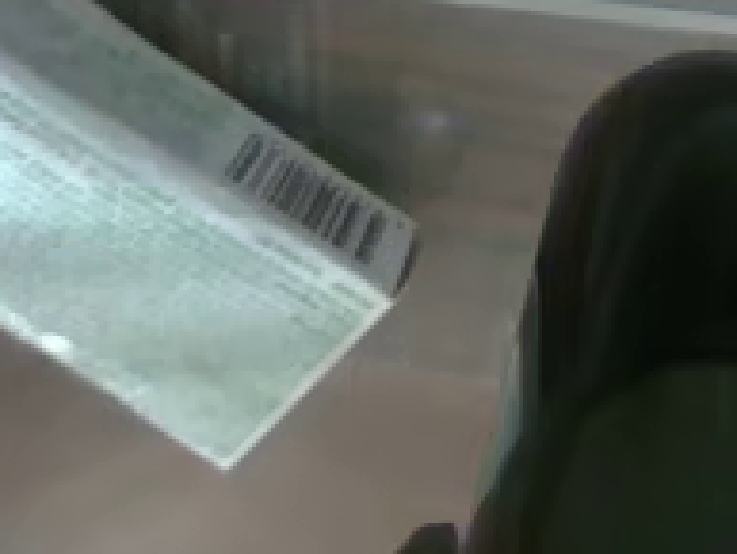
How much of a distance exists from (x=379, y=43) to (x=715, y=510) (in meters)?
0.14

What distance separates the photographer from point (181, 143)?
7.46 inches

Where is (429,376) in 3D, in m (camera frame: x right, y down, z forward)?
(0.012, 0.019, 0.241)

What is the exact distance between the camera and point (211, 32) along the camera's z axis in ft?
0.69

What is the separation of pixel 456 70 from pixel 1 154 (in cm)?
6.8

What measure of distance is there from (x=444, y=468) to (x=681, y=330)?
0.575 ft

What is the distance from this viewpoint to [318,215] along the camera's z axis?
195mm

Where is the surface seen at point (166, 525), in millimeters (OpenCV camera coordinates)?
(-40, 51, 282)

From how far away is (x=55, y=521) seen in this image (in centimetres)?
29.0

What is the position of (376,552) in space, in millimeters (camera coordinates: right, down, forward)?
(3, 57, 271)

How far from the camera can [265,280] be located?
0.19m

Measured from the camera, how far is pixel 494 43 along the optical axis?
198 millimetres

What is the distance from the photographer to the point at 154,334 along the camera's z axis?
20.4cm

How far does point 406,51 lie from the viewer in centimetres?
20.2

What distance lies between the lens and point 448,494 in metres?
0.26

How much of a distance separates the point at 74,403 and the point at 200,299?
8.1 cm
